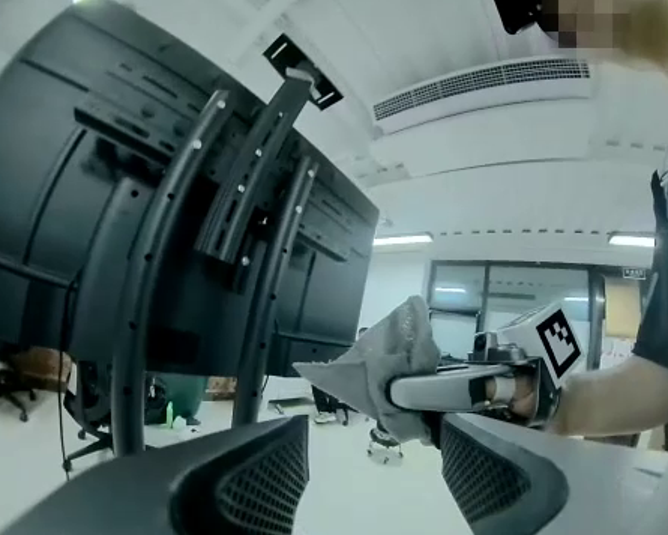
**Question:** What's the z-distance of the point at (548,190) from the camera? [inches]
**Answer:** Approximately 68.2 in

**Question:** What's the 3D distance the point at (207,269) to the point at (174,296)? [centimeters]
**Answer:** Approximately 8.2 cm

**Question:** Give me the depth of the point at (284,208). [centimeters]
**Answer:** Approximately 47.1 cm

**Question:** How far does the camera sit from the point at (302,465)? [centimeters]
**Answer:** Approximately 7.4 cm

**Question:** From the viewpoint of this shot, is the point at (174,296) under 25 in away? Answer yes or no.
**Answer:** Yes

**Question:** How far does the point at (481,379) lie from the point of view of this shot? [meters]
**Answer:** Approximately 0.130 m

